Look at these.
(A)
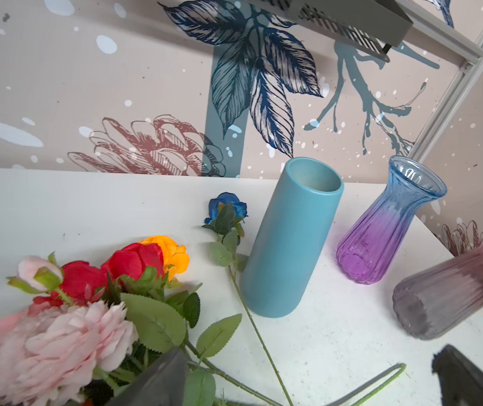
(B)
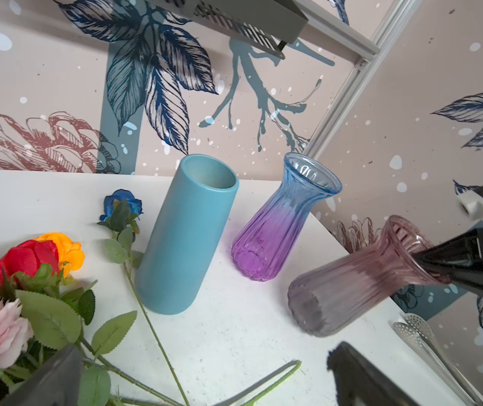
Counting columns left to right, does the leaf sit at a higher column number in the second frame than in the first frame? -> no
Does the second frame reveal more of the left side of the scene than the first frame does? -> no
